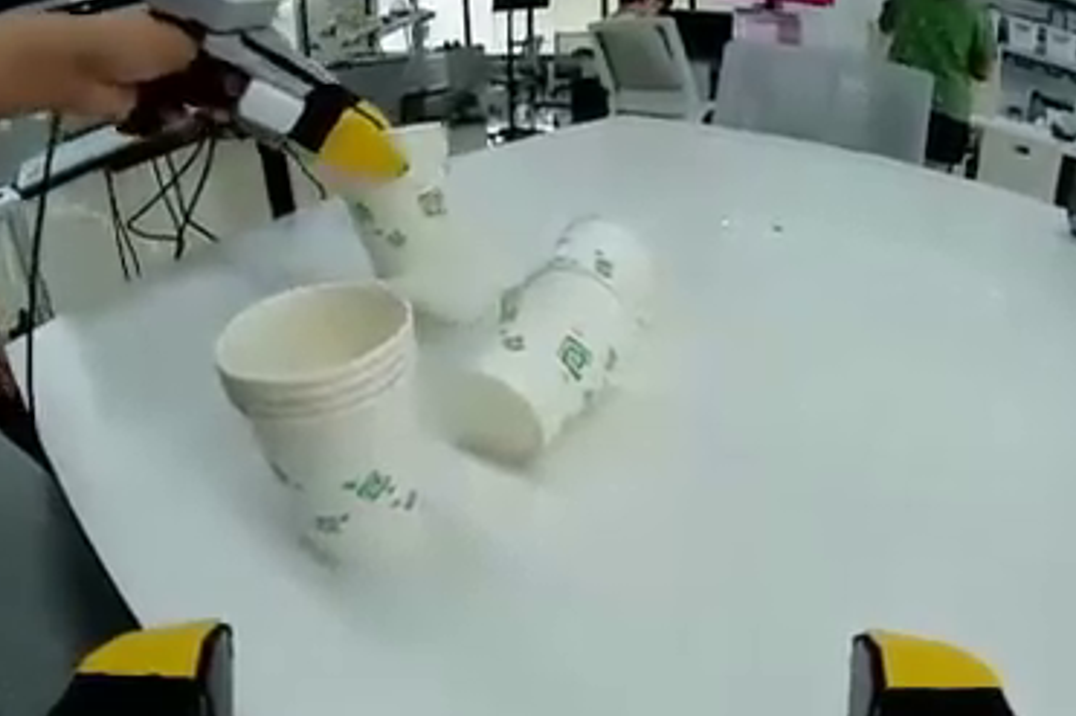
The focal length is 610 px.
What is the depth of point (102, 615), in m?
0.210
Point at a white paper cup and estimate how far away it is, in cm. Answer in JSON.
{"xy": [543, 372], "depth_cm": 27.3}
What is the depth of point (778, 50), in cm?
108.2
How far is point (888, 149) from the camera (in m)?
0.968
